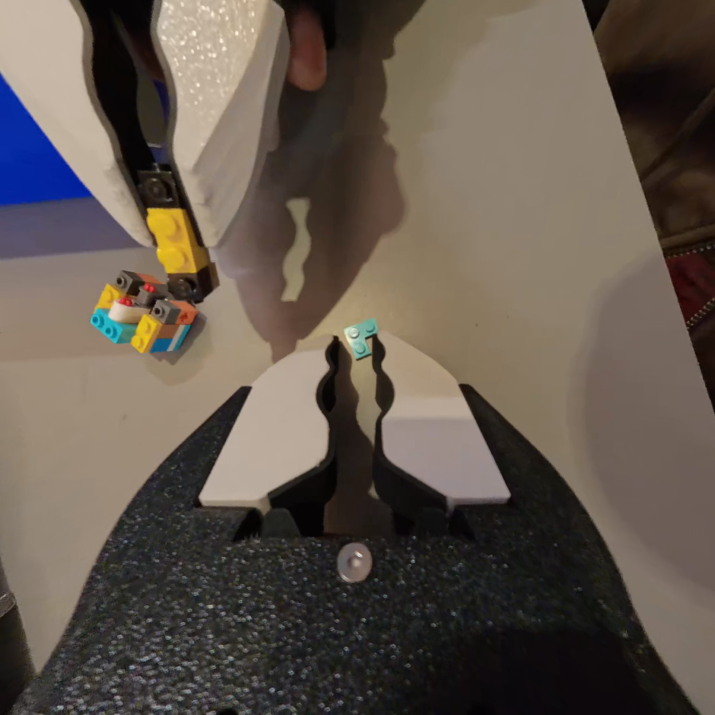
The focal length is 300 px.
What is the distance between the camera and the surface at (566,433)? Answer in metres.
=> 0.135 m.
How far is the surface at (196,288) located from the surface at (336,333)? Answer in metres.
=> 0.073 m.
Compute the depth of the surface at (189,36) in camera coordinates. Answer in metres.
=> 0.064 m.
